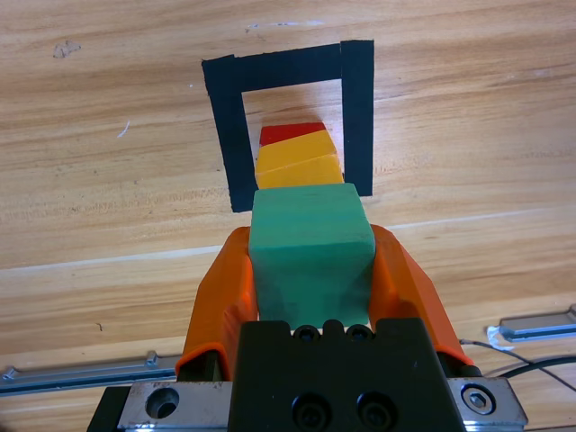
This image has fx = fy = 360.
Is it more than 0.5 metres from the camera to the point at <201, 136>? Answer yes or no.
No
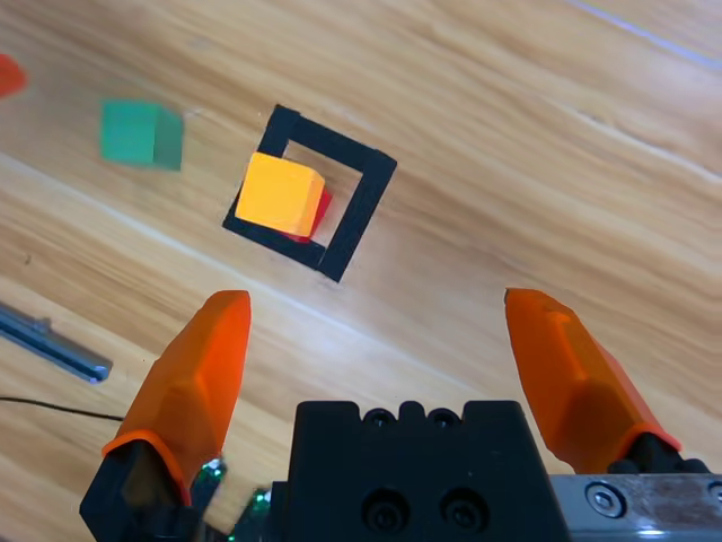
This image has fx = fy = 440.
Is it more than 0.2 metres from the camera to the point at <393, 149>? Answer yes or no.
Yes
